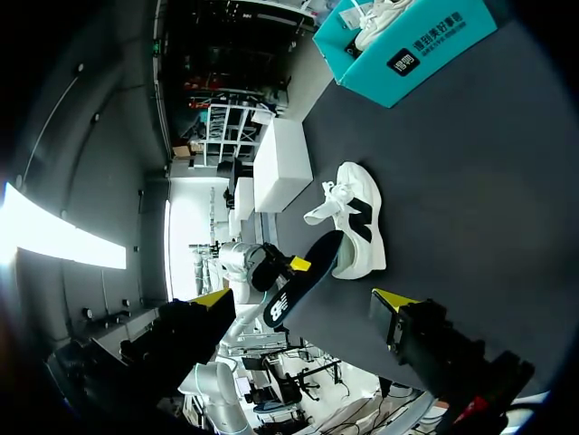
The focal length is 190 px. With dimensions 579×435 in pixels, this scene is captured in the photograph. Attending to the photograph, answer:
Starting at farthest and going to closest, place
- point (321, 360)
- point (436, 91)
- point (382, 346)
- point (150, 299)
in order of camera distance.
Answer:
point (150, 299) → point (321, 360) → point (382, 346) → point (436, 91)

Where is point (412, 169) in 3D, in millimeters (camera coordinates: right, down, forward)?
(226, -109, 334)

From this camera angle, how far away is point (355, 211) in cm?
41.2

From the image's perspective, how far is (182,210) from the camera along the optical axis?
4122 millimetres

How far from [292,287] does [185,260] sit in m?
4.614

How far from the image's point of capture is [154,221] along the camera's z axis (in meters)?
3.745

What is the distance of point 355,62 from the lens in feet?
0.796

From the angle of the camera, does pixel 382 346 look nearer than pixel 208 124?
Yes

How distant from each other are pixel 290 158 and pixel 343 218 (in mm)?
392

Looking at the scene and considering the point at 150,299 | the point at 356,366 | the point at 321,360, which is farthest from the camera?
the point at 150,299

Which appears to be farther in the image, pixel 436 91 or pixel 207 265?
pixel 207 265

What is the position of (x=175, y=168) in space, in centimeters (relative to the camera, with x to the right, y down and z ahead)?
(-351.5, -151.5, 425.1)

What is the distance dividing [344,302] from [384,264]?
21.9cm

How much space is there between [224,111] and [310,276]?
3.641m

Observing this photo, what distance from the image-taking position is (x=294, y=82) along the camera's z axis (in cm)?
267.5

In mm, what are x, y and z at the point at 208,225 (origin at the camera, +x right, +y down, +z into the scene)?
(-2324, 55, 4271)

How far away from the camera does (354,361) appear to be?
483 millimetres

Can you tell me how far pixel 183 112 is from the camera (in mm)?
2541

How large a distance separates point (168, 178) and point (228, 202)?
6.993 feet

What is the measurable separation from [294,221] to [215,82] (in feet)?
11.042

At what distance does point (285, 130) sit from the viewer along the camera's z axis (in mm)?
717

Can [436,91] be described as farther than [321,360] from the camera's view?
No

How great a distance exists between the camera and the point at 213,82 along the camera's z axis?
8.020 feet
